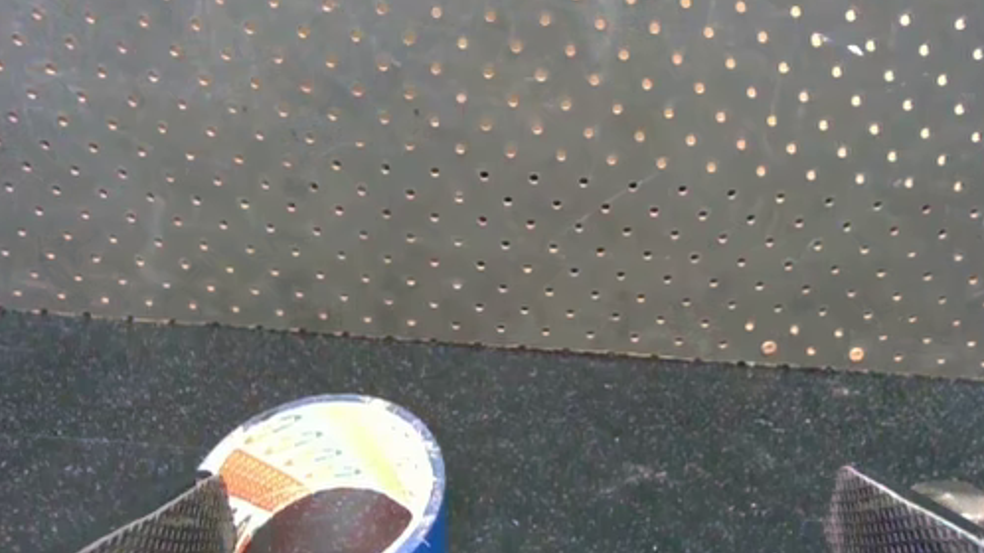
> Panning which way, right or left, would bring the tape roll at (330, 512) through the centre of the view before it exits?
left
> In the camera image, does the tape roll at (330, 512) fail to be on the gripper's right?
yes
